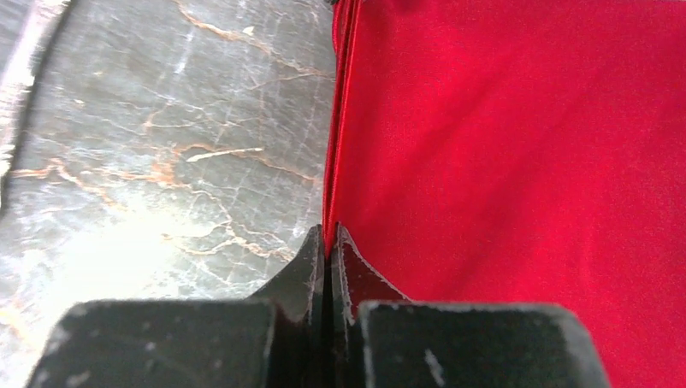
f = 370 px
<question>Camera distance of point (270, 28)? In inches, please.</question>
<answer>roughly 6.8 inches</answer>
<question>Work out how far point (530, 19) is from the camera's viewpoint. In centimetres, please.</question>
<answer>roughly 18.3 centimetres</answer>
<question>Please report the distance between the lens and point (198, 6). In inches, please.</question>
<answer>roughly 6.6 inches</answer>
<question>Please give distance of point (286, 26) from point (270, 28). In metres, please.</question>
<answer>roughly 0.007 metres</answer>
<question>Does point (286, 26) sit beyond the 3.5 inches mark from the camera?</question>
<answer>yes</answer>
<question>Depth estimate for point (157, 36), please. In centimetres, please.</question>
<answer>roughly 16.6 centimetres</answer>
